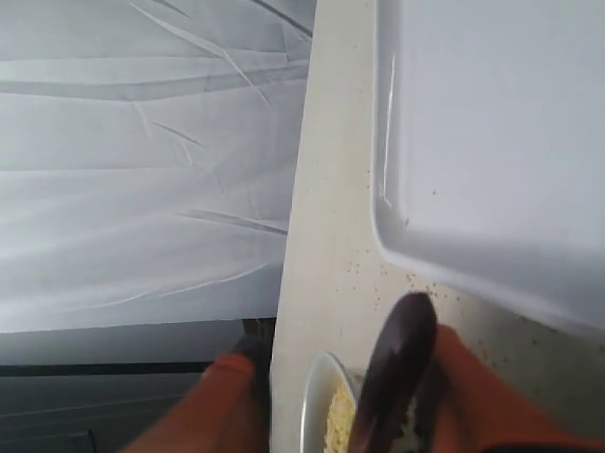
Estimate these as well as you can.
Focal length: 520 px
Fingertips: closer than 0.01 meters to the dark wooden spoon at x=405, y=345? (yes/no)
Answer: No
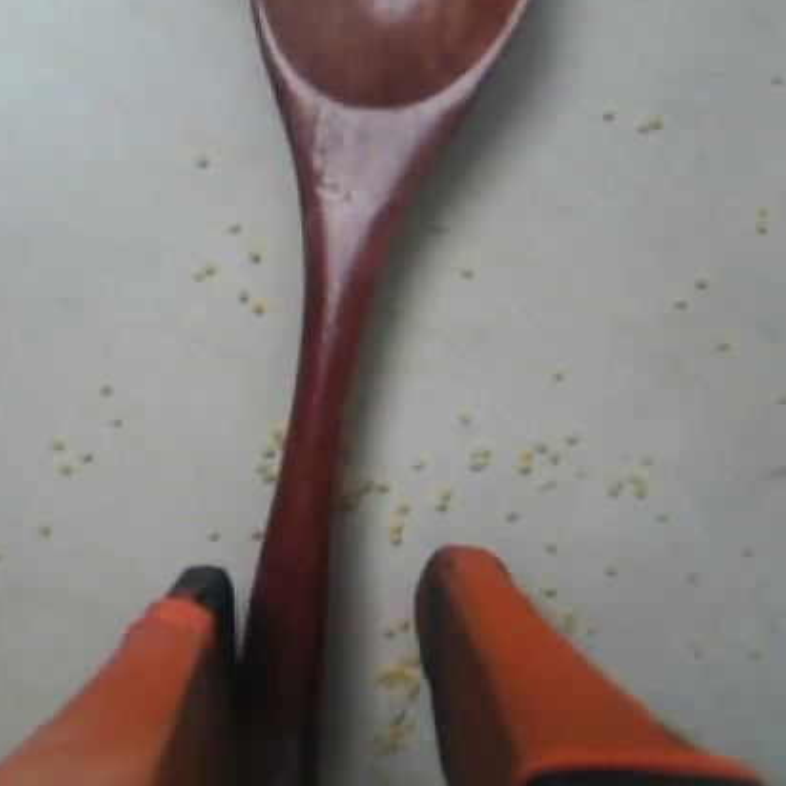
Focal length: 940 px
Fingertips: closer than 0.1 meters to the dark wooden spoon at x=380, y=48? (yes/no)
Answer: Yes
